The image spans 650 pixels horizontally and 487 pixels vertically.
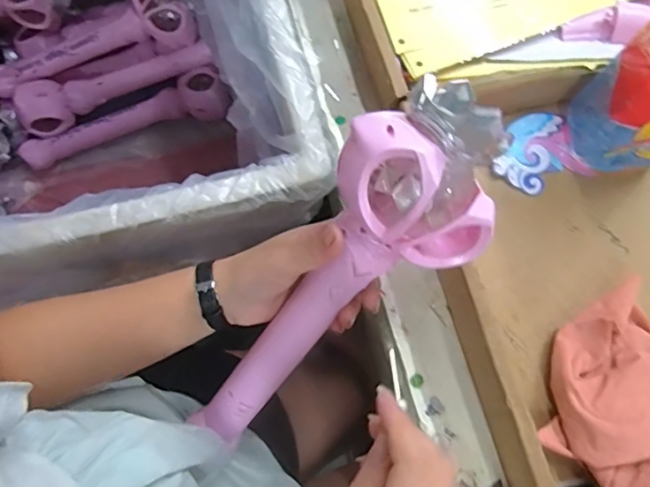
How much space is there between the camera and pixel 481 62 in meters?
0.478

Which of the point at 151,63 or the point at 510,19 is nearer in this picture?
the point at 510,19

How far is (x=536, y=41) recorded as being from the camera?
484mm

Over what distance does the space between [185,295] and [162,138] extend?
22.17 inches

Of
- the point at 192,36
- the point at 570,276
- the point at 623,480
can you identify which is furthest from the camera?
the point at 192,36

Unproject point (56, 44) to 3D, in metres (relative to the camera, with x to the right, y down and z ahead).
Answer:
(-0.423, -0.313, 0.840)

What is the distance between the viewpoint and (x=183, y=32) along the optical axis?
0.800m

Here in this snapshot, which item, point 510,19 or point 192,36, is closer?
point 510,19

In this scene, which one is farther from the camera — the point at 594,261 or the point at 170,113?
the point at 170,113

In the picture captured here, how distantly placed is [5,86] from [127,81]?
17.8cm

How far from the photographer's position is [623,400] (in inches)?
15.70

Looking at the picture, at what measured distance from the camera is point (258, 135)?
520mm

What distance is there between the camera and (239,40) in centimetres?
49.6

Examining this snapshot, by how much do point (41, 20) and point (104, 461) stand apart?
2.416 feet

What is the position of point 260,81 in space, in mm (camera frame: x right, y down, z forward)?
(-59, -150, 496)

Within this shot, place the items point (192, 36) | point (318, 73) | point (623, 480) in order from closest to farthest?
point (623, 480)
point (318, 73)
point (192, 36)

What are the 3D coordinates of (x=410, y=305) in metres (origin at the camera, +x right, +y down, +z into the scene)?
(0.071, 0.052, 0.444)

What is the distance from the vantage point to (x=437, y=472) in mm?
269

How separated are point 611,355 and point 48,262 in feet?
1.521

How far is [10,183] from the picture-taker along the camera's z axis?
0.840 metres

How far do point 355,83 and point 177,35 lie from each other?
0.422m

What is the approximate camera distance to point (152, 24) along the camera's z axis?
78.5 centimetres

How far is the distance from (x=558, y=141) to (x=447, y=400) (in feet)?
0.847
